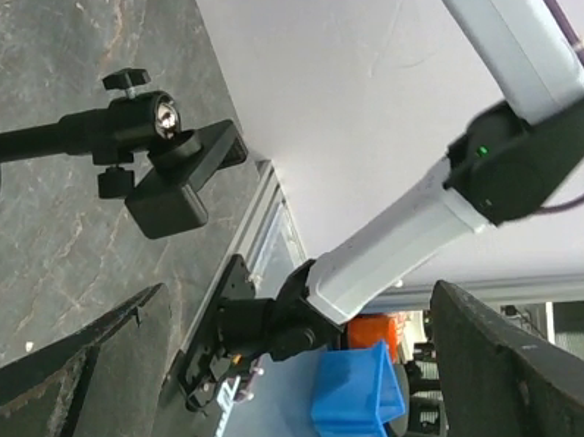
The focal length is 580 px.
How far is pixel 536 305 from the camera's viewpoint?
3.683ft

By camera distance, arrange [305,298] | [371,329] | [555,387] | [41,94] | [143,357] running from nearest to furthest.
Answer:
[555,387] < [143,357] < [41,94] < [305,298] < [371,329]

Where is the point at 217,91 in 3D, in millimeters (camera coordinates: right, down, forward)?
(-95, -164, 745)

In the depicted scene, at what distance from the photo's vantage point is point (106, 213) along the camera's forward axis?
1.649 ft

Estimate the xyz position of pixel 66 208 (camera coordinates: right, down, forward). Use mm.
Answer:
(-177, -7, 457)

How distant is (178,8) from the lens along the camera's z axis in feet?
2.193

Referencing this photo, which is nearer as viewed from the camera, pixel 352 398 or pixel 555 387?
pixel 555 387

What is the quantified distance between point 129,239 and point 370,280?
9.05 inches

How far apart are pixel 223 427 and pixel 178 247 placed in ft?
0.707

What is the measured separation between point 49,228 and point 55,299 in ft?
0.178

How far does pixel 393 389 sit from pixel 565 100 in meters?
0.743

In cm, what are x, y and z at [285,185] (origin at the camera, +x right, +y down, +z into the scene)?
(-1.0, -5.2, 91.8)

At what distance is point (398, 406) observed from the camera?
1.085 metres

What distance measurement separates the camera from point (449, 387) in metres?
0.118

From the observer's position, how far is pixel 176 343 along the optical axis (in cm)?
58.7

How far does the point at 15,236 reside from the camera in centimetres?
40.6

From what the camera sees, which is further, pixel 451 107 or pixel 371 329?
pixel 371 329

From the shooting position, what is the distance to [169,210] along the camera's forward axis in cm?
26.2

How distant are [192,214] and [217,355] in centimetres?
40.7

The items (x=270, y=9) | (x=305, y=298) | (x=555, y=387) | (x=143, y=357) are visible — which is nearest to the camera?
(x=555, y=387)

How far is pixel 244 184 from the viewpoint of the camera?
0.790m

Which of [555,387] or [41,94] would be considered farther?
[41,94]

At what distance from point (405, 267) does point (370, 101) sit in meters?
0.330
